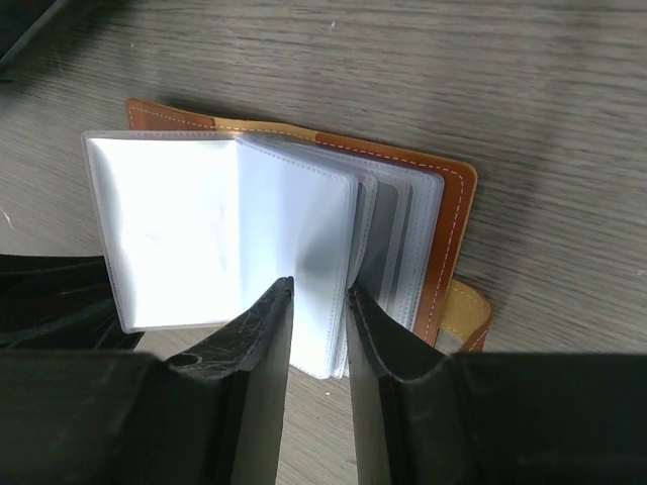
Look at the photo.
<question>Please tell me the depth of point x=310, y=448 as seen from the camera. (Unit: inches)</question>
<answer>8.8</answer>
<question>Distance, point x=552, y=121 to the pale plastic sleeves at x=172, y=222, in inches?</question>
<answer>5.5</answer>
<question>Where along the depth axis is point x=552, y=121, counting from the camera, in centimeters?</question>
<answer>10.9</answer>
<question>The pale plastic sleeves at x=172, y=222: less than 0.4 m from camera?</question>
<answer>yes</answer>
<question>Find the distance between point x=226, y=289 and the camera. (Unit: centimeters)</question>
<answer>18.6</answer>
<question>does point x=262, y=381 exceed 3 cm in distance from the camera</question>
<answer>yes</answer>
